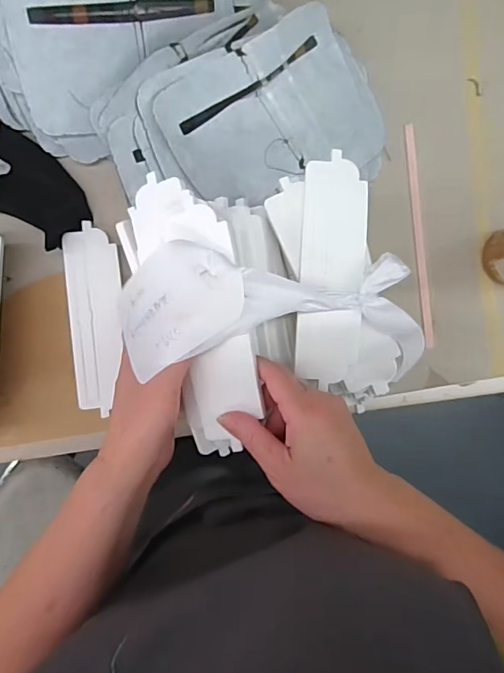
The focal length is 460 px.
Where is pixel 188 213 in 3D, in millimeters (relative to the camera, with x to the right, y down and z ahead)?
(-47, -92, 340)

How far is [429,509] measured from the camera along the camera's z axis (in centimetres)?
31.3

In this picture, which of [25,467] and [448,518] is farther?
[25,467]

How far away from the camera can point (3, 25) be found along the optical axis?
1.197ft

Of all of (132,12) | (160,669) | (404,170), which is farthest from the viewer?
(404,170)

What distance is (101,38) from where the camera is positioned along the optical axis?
38.1 centimetres

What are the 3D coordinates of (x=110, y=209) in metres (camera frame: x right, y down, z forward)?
(-0.143, -0.130, 0.466)

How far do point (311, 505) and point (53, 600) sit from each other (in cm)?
17.7

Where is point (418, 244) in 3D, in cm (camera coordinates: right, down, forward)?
(18.8, -10.4, 51.0)

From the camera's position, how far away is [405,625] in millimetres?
217

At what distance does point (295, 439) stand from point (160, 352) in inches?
4.40

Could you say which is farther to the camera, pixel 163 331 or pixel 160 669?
pixel 163 331

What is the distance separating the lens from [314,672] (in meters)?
0.188

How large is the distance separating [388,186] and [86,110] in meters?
0.327

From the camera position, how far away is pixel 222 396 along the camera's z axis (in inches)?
13.92

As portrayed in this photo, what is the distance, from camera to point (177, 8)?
39.2 centimetres

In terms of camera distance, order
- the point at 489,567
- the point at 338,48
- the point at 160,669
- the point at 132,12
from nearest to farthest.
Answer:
the point at 160,669
the point at 489,567
the point at 132,12
the point at 338,48

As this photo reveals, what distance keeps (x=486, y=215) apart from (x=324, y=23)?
389mm

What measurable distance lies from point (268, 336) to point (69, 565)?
214 millimetres

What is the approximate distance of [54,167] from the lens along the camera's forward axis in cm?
45.0

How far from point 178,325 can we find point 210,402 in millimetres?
69

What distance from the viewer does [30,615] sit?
30.5 cm

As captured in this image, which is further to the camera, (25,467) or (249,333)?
(25,467)
